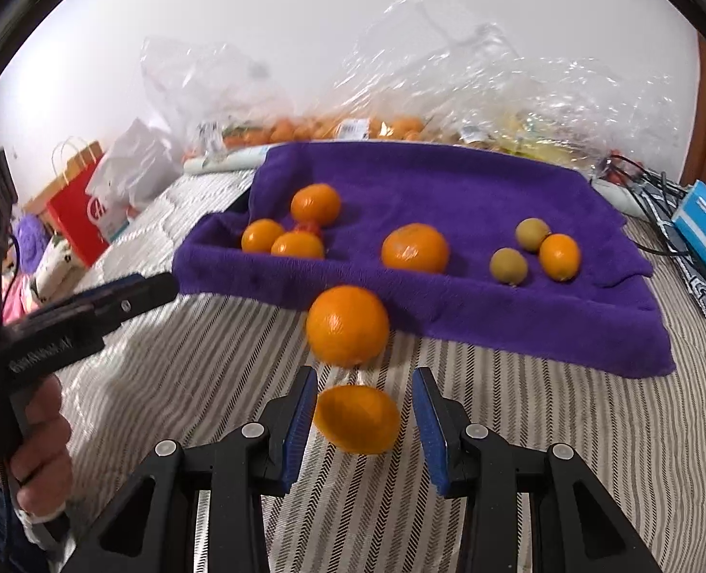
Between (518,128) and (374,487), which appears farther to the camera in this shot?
(518,128)

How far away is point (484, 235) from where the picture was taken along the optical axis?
22.0 cm

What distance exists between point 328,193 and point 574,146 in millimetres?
271

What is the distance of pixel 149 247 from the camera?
0.958 ft

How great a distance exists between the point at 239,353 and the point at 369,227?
0.462 feet

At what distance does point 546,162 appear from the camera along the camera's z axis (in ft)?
0.824

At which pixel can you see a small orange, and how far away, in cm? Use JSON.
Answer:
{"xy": [357, 419], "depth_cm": 11.3}

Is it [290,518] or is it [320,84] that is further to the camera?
[320,84]

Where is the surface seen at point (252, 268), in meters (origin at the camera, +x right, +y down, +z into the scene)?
(-0.065, -0.012, 0.185)

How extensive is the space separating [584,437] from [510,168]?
10.27 inches

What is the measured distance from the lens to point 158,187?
490 mm

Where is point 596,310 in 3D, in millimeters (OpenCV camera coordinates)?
(131, 11, 120)

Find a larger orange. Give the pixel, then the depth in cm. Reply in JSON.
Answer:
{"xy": [347, 325], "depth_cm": 13.6}

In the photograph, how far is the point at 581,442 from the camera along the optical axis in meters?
0.105

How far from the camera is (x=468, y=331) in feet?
0.511

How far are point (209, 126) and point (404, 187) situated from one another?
0.993 feet

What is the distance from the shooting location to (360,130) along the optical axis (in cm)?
36.4

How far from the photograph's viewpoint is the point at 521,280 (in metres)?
0.171

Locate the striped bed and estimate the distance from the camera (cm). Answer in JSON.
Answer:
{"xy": [526, 405], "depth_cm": 12.8}

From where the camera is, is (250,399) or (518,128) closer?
(250,399)
